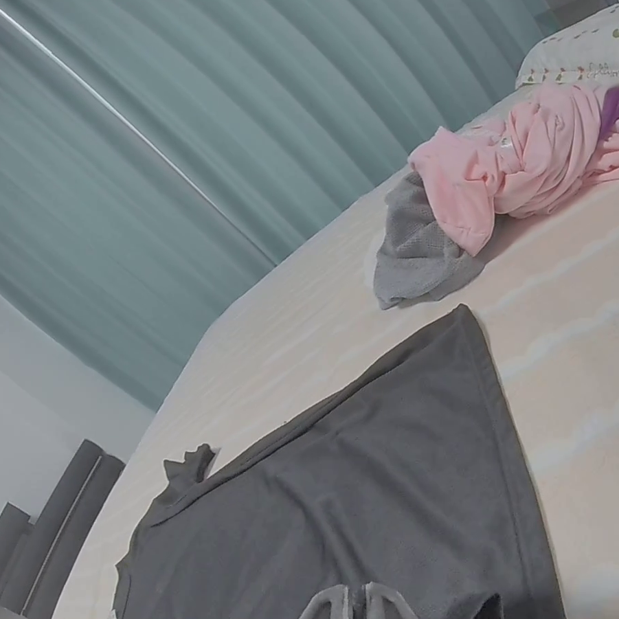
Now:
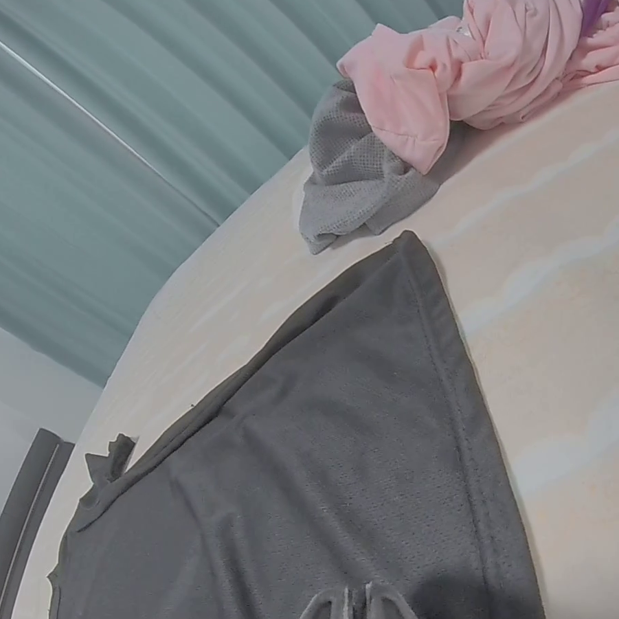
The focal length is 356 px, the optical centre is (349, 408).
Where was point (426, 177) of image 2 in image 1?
[475, 258]
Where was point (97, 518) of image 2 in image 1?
[175, 514]
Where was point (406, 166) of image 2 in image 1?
[461, 250]
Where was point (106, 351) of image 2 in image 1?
[156, 373]
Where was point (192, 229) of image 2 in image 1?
[246, 266]
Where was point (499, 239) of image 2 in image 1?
[527, 315]
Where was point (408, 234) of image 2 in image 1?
[463, 307]
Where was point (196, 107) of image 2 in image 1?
[257, 154]
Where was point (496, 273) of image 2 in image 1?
[523, 340]
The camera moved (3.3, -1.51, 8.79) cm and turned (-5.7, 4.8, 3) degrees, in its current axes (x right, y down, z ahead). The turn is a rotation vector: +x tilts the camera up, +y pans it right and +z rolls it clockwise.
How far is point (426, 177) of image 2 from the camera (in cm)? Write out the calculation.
In image 1: (475, 258)
Lens distortion: too large to triangulate
Estimated depth ≈ 24.1 cm
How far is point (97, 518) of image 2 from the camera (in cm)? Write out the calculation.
In image 1: (175, 514)
Lens distortion: too large to triangulate
Estimated depth ≈ 38.0 cm
